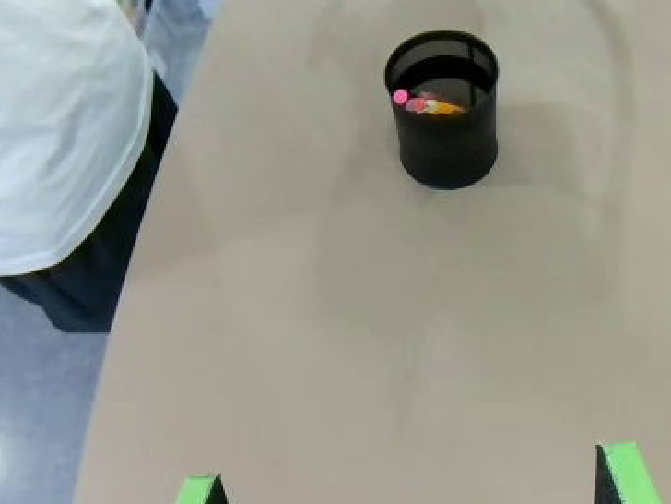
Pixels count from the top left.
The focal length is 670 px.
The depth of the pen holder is 50.5cm.
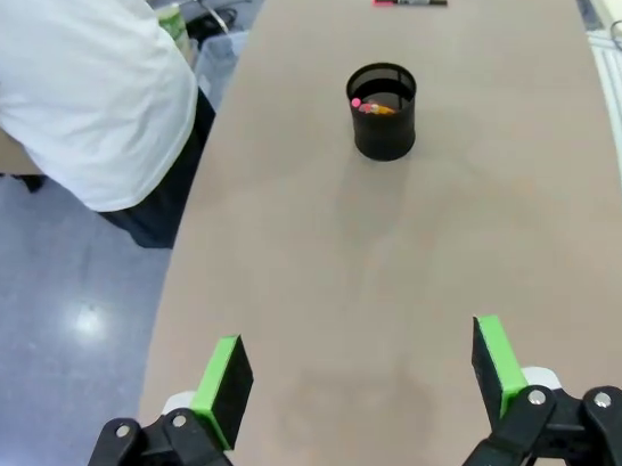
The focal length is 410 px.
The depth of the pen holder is 51.1cm.
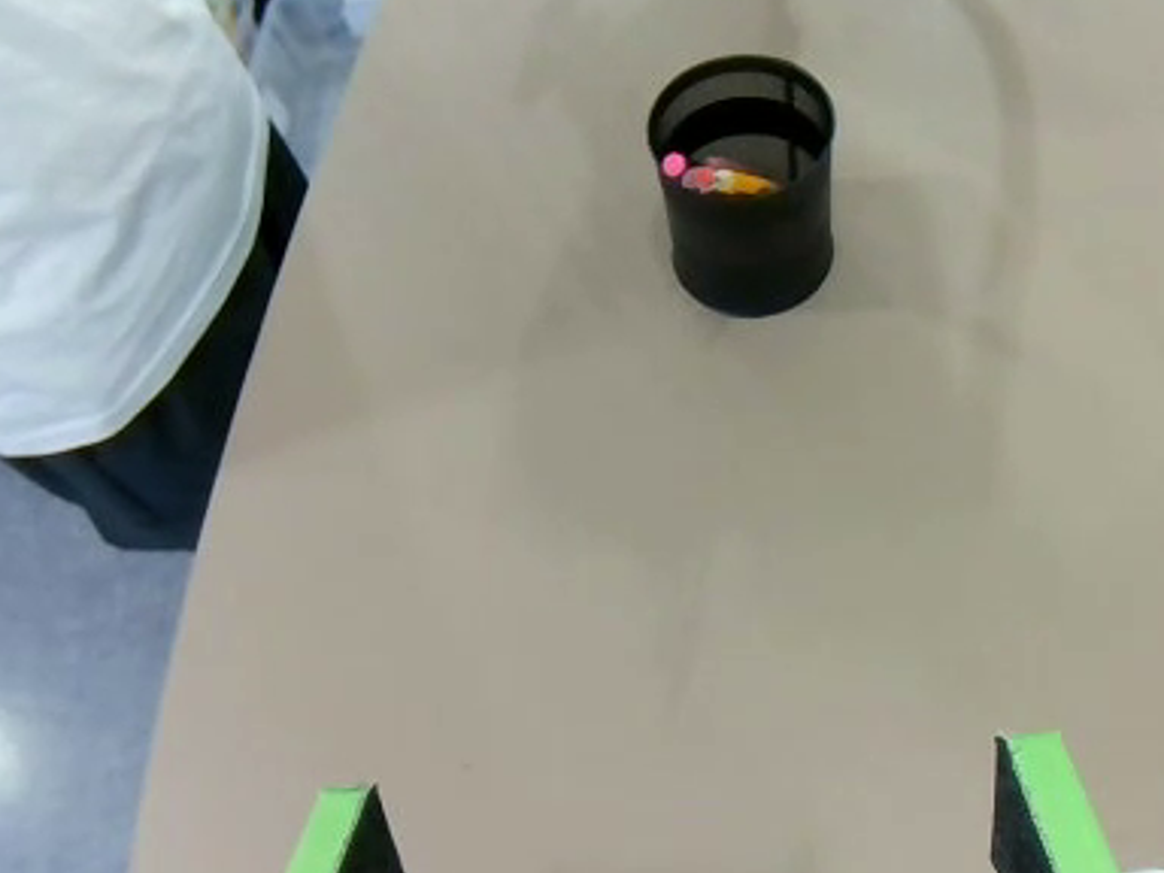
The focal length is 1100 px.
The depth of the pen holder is 50.5cm.
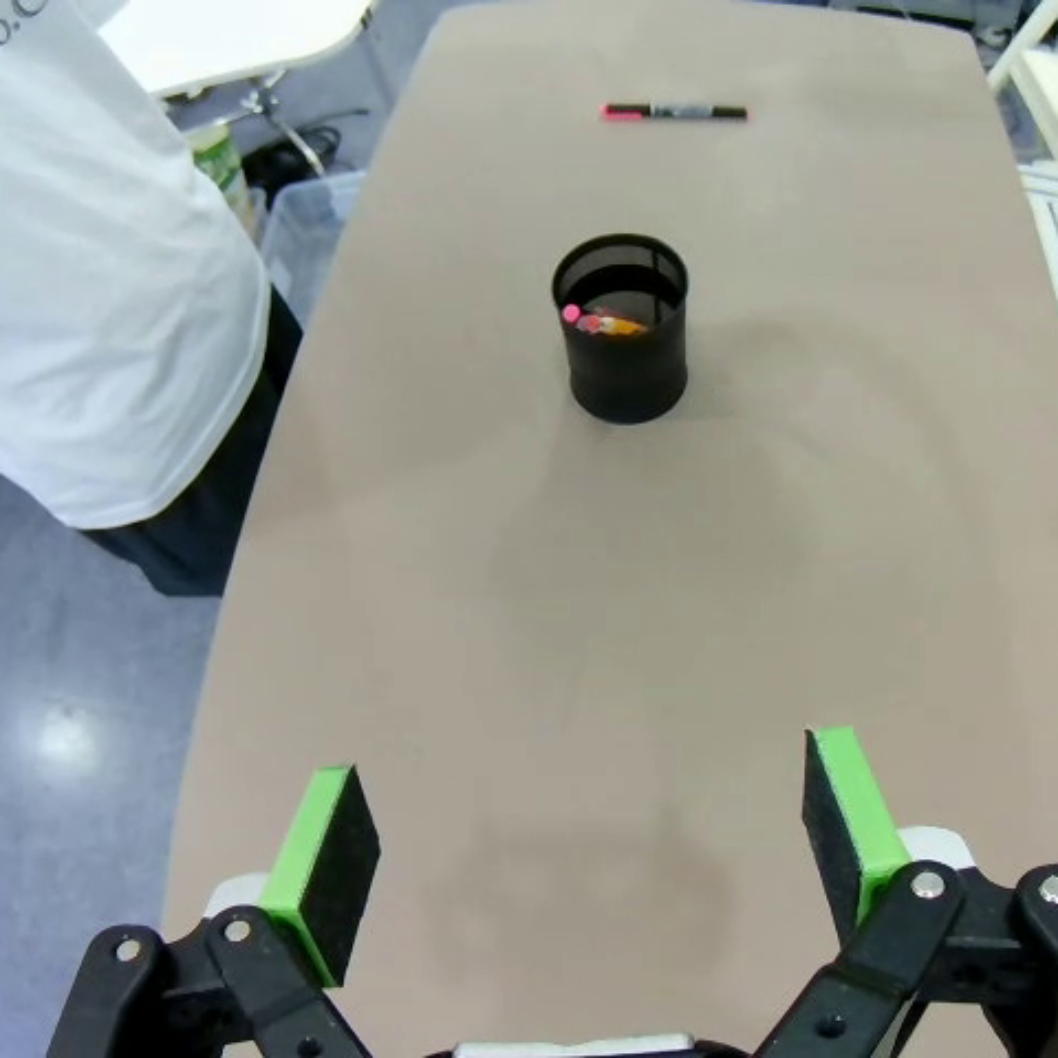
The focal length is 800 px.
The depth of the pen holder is 50.5cm.
